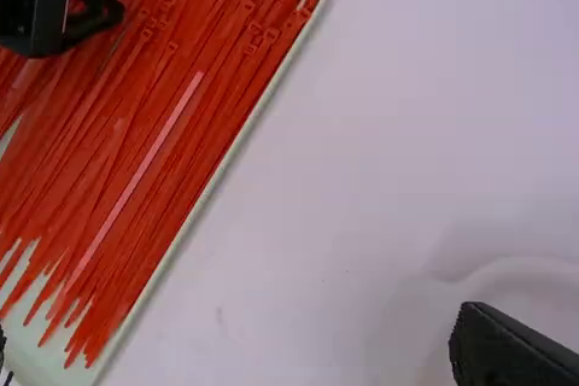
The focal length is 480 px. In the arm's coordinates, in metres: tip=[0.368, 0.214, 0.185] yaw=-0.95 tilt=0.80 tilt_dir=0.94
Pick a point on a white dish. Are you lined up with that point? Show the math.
White dish: pixel (526, 276)
Where the gripper would land if lowered vertically: (338, 312)
Error right in the picture ≈ 0.098 m
Error up in the picture ≈ 0.017 m
Picture right, in the arm's axes = (cos(yaw), sin(yaw)) = (cos(-0.95), sin(-0.95)) = (0.582, -0.813)
Picture up, in the arm's axes = (-sin(yaw), cos(yaw)) = (0.813, 0.582)
Move = error right × picture right + error up × picture up = 0.098 × (0.582, -0.813) + 0.017 × (0.813, 0.582) = (0.071, -0.070) m
Target = tip + move = (0.368, 0.214) + (0.071, -0.070) = (0.439, 0.144) m
Length of the move = √(0.071² + (-0.070)²) = 0.100 m
Lined up (within 0.02 m)? 0.100 ≥ 0.02, so no
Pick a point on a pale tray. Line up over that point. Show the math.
Pale tray: pixel (57, 378)
Where the gripper would land if lowered vertically: (338, 312)
Error right in the picture ≈ -0.200 m
Error up in the picture ≈ -0.045 m
Picture right, in the arm's axes = (cos(yaw), sin(yaw)) = (cos(-0.95), sin(-0.95)) = (0.582, -0.813)
Picture up, in the arm's axes = (-sin(yaw), cos(yaw)) = (0.813, 0.582)
Move = error right × picture right + error up × picture up = -0.200 × (0.582, -0.813) + (-0.045) × (0.813, 0.582) = (-0.153, 0.136) m
Target = tip + move = (0.368, 0.214) + (-0.153, 0.136) = (0.215, 0.350) m
Length of the move = √((-0.153)² + 0.136²) = 0.205 m
Already lined up (within 0.02 m)? 0.205 ≥ 0.02, so no
